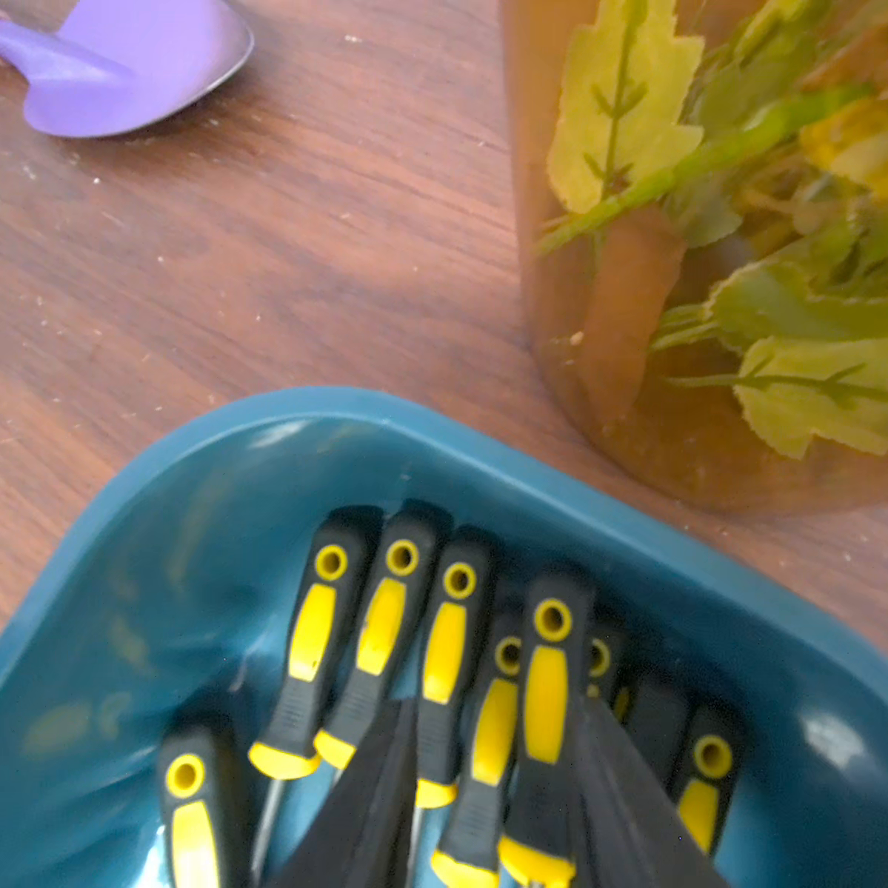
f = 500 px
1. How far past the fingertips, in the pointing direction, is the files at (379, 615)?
4cm.
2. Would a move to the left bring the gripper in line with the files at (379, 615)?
Yes.
